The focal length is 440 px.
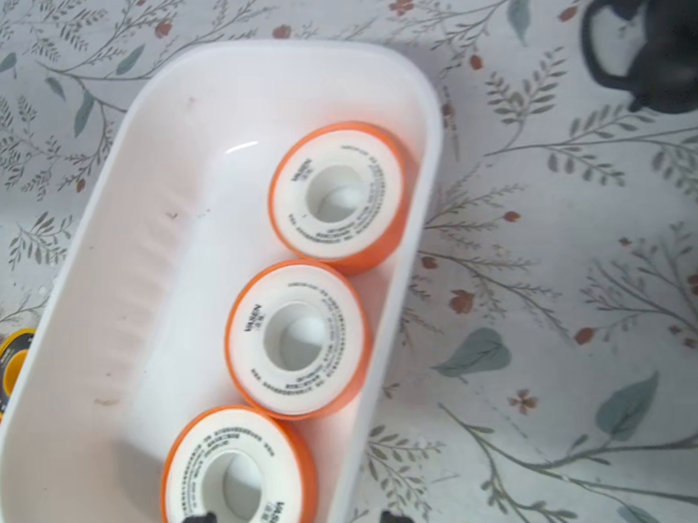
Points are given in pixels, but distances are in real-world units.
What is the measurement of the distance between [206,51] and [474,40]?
152mm

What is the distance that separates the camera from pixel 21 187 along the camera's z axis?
0.326m

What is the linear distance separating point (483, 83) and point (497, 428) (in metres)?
0.172

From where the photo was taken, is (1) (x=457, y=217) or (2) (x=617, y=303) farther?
(1) (x=457, y=217)

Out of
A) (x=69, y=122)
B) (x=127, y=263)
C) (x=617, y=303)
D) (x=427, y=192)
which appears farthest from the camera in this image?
(x=69, y=122)

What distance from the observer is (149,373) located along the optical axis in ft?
0.796

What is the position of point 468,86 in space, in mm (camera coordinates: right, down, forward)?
(64, -90, 262)

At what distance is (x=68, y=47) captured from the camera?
0.366 meters

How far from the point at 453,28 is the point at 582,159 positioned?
106 millimetres

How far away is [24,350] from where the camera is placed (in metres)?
0.252

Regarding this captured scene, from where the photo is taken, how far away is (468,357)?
214 mm

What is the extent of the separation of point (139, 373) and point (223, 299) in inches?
2.54

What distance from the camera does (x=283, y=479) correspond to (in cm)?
18.6

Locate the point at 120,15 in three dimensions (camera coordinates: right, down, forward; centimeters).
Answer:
(-19.4, -19.3, 36.2)

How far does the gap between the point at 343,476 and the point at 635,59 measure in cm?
22.7

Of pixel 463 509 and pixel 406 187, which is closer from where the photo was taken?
pixel 463 509

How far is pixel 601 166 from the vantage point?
23.1 centimetres

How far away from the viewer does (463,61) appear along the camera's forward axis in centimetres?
26.9

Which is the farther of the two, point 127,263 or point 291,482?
point 127,263

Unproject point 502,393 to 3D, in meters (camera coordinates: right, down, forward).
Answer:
(0.068, 0.056, 0.205)

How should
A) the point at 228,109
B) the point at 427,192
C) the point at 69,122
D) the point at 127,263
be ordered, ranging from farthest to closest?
the point at 69,122, the point at 228,109, the point at 127,263, the point at 427,192

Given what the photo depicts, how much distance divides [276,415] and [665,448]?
0.522 ft

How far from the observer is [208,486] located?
0.197 metres
